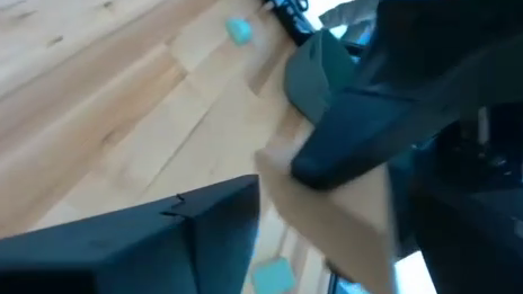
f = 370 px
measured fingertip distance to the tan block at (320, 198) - 1.6 cm
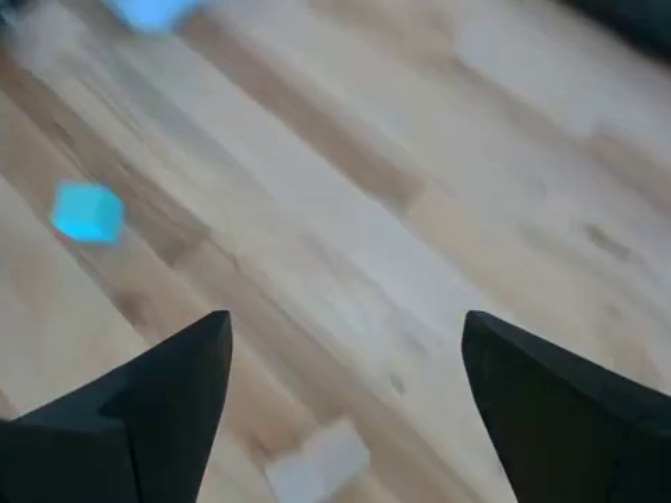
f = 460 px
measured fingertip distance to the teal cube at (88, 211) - 24.4 cm
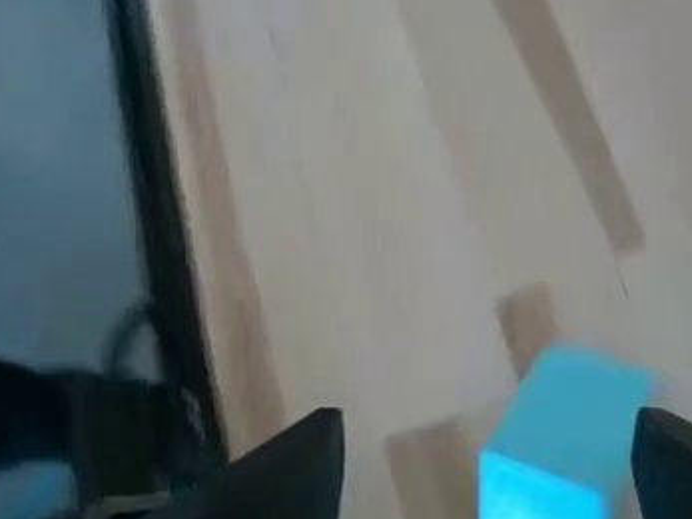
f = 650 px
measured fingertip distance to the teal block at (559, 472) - 3.2 cm
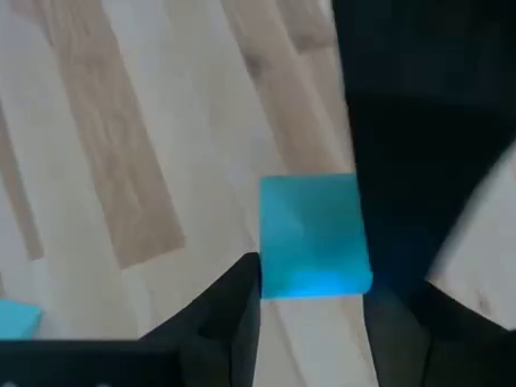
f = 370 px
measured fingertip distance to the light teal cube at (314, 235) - 1.4 cm
